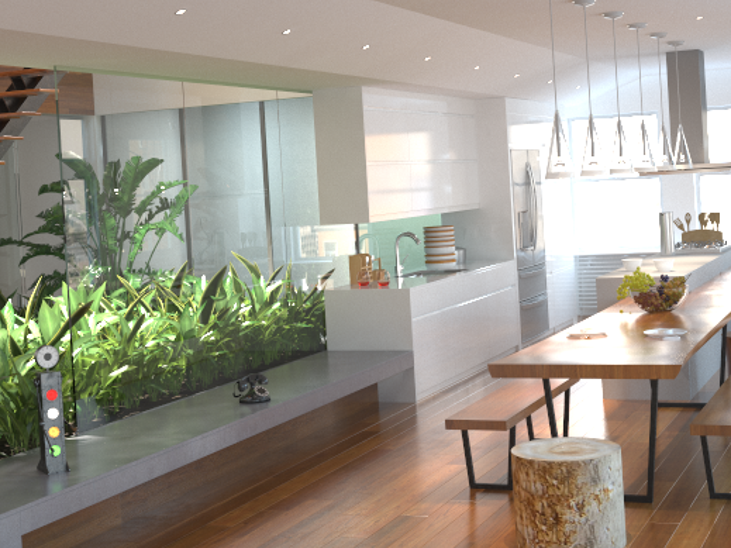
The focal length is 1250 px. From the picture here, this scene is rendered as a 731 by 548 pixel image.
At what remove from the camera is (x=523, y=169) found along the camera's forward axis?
11385 mm

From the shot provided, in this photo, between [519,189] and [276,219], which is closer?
[276,219]

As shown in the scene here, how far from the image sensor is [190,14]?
5.61 meters

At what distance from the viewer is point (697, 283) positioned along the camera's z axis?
8.80 m

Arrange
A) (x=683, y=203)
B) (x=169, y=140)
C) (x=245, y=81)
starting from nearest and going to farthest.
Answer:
(x=169, y=140)
(x=245, y=81)
(x=683, y=203)

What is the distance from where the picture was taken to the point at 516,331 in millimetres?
11111

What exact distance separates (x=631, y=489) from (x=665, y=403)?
2.10m

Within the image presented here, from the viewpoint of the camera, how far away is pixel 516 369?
18.9 feet

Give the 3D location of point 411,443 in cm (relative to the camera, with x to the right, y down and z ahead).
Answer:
(28, 101, 756)

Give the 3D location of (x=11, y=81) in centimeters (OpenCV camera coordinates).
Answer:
(-253, -138, 893)

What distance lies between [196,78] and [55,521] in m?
2.95

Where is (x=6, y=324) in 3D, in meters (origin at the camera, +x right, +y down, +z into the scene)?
(-1.98, 0.27, 6.97)

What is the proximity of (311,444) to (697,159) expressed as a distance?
4.52 metres

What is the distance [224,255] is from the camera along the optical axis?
25.9 ft

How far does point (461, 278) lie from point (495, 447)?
271 centimetres

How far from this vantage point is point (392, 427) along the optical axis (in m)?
8.07

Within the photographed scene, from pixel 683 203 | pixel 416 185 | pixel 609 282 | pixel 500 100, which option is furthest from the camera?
pixel 683 203

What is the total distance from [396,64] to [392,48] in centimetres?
46

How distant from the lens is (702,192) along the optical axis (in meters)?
13.0

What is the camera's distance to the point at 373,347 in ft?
29.6

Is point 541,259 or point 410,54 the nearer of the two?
point 410,54

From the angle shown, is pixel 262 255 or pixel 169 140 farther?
pixel 262 255

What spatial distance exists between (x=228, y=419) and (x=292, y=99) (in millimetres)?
2885
